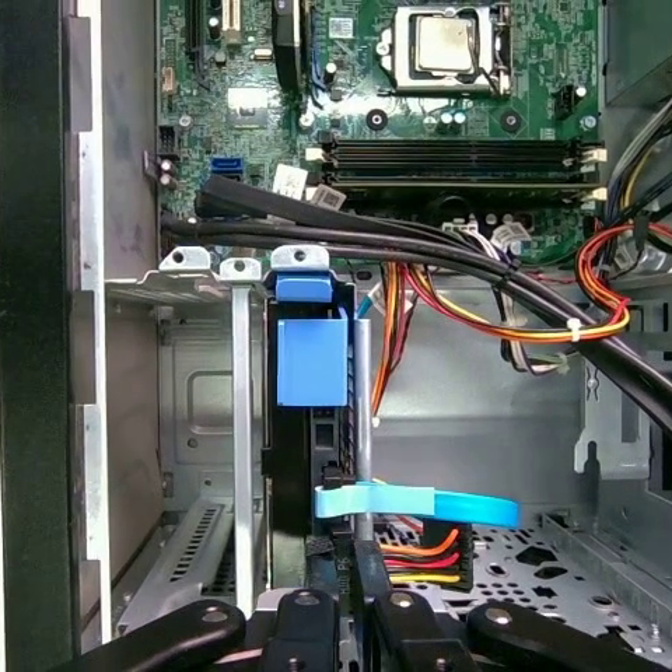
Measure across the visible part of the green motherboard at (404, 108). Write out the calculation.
True span ≈ 24.4 cm
Endpoints: (158, 108), (598, 108)
Apparent span = 598 - 158 = 440 px
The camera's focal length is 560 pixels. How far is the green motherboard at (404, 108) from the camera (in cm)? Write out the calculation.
Depth = focal length × true span / apparent span = 560 × 24.4 / 440 = 31.1 cm
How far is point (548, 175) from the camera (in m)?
0.296
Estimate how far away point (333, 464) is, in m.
0.170
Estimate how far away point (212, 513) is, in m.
0.294
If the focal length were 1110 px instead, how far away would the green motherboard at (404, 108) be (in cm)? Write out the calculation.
Depth = focal length × true span / apparent span = 1110 × 24.4 / 440 = 61.6 cm
